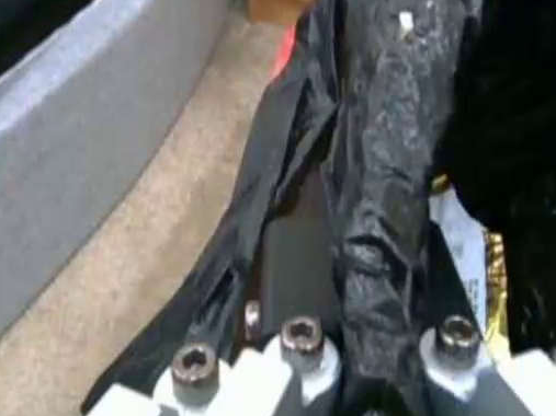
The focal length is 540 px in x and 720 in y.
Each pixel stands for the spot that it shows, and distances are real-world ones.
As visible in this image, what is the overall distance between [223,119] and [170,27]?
0.438 feet

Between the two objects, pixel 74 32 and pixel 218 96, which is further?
pixel 218 96

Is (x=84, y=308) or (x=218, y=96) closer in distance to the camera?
(x=84, y=308)

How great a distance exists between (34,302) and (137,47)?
9.71 inches

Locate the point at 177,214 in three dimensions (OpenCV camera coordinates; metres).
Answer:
(-0.127, 0.006, 0.686)

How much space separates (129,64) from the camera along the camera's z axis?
62.9 centimetres

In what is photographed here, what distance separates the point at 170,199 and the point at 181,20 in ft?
0.600

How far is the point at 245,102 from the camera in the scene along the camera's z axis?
0.815 meters

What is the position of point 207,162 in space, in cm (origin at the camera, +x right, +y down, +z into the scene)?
(-9.5, -4.7, 74.0)

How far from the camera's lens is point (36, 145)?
535mm

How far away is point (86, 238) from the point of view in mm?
644

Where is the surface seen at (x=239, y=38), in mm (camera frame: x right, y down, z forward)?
(-63, -213, 901)

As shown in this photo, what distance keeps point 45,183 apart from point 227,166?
24.9cm

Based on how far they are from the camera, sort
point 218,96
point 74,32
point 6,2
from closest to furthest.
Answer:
point 6,2 < point 74,32 < point 218,96

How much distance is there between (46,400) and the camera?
1.773 ft

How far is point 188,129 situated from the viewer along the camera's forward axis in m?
0.772

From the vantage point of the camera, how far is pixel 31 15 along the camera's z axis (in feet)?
1.767

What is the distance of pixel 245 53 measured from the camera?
0.884 metres

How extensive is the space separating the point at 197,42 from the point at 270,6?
0.590 ft

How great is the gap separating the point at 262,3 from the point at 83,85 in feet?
1.402

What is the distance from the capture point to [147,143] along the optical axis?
70.7cm

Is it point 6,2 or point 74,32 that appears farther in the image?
point 74,32

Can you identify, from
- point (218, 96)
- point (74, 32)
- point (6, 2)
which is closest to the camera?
point (6, 2)
